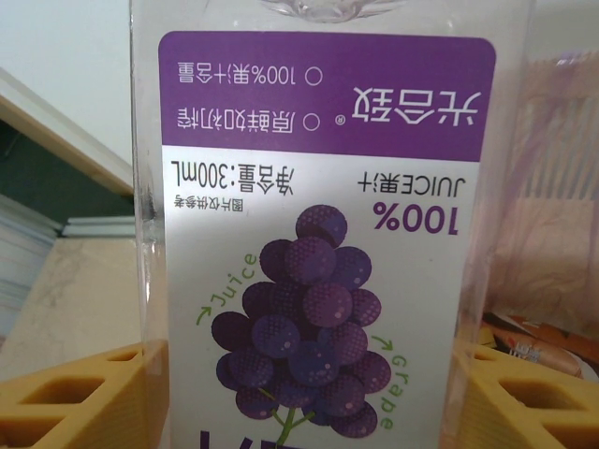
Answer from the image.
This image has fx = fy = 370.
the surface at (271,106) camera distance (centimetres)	5.9
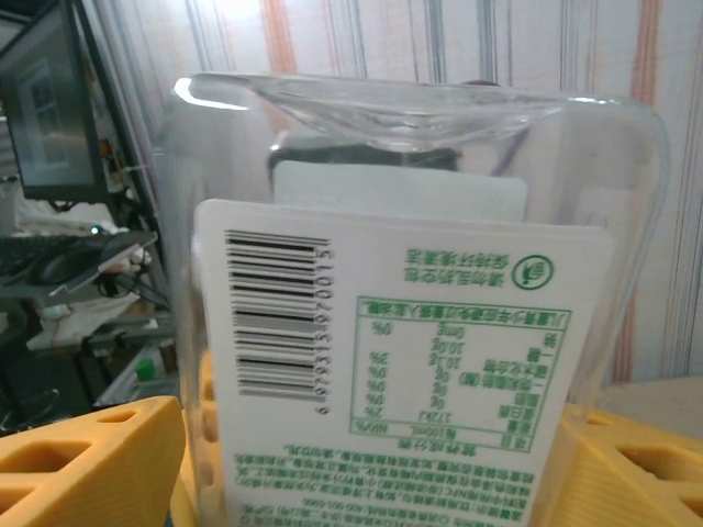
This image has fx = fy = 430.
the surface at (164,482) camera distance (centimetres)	8.4
